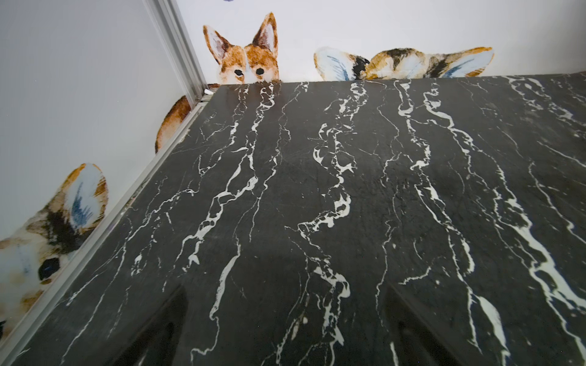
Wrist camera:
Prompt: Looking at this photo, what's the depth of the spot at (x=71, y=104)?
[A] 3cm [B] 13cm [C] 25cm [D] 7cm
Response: [C] 25cm

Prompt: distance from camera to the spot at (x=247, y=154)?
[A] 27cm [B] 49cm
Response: [A] 27cm

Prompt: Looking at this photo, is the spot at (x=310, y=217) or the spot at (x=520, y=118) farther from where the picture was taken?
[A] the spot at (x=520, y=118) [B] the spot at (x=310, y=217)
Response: [A] the spot at (x=520, y=118)

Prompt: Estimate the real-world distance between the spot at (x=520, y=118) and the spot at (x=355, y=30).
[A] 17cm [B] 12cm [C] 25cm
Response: [C] 25cm

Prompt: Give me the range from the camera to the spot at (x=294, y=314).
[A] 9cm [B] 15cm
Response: [B] 15cm

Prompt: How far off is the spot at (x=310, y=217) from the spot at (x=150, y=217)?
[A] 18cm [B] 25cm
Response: [A] 18cm

